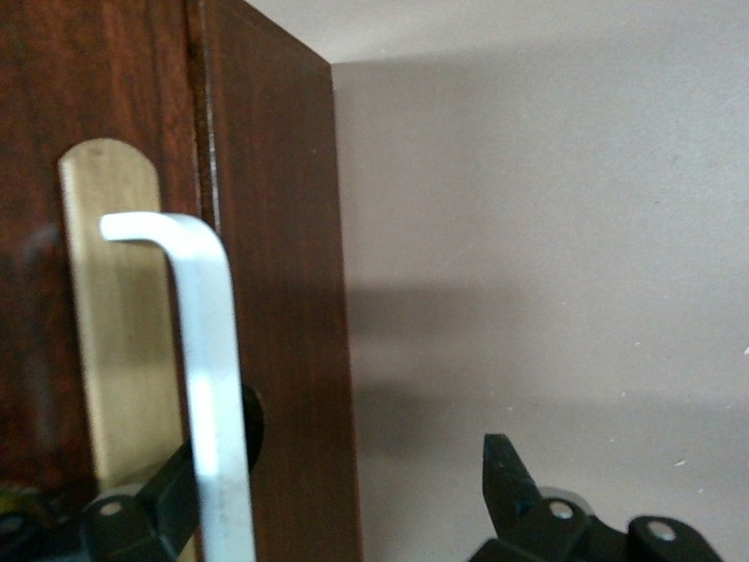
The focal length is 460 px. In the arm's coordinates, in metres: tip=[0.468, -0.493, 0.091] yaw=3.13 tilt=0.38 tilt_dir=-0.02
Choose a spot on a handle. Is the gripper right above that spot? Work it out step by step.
Handle: pixel (193, 248)
Going straight down, the gripper lands at: (426, 379)
Offset right in the picture ~ -0.017 m
Offset up in the picture ~ 0.077 m
Picture right, in the arm's axes = (cos(yaw), sin(yaw)) = (cos(3.13), sin(3.13)) = (-1.000, 0.012)
Picture up, in the arm's axes = (-sin(yaw), cos(yaw)) = (-0.012, -1.000)
Move = offset right * picture right + offset up * picture up = -0.017 * (-1.000, 0.012) + 0.077 * (-0.012, -1.000) = (0.016, -0.077) m
Goal = tip + move = (0.468, -0.493) + (0.016, -0.077) = (0.484, -0.570) m
Length of the move = sqrt(0.016**2 + (-0.077)**2) = 0.079 m
Lined up (within 0.02 m)? 0.079 >= 0.02, so no
